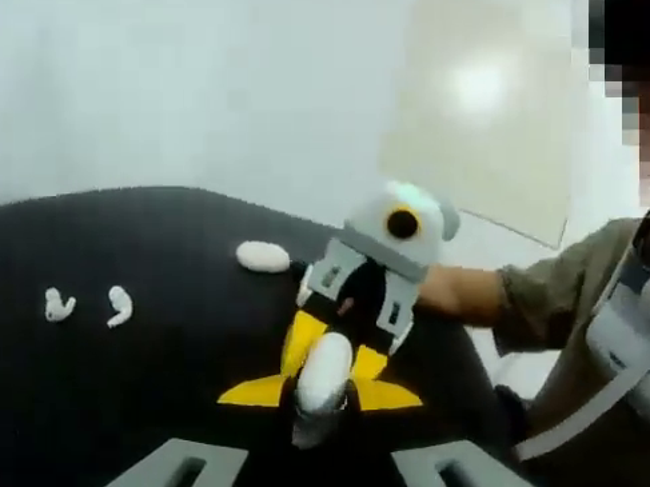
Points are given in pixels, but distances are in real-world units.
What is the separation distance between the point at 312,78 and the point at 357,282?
2.010 ft

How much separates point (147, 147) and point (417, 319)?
65.7 centimetres

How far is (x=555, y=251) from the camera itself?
0.620m

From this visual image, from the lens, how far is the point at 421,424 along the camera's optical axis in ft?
0.230

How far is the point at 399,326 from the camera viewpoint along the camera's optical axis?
192mm

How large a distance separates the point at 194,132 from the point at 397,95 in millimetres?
549

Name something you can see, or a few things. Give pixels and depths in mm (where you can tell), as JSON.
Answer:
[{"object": "forearm", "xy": [459, 294], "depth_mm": 316}, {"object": "person", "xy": [634, 359]}, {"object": "white charging case", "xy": [325, 370], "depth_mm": 105}]

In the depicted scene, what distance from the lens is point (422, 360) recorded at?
0.224 meters

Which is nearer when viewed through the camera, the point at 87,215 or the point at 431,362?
the point at 431,362

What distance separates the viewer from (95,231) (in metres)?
0.272

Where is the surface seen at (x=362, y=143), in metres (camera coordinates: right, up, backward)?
(0.092, 0.245, -0.660)

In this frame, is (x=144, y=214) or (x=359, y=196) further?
(x=359, y=196)

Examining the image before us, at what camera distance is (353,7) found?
563 mm

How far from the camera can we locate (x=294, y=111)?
0.664 meters

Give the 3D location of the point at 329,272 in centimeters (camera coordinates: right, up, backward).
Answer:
(0.3, -2.2, -20.9)

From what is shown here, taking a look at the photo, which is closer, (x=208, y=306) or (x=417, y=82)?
(x=208, y=306)

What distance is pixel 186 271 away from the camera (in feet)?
0.859

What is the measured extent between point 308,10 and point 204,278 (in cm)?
75.2
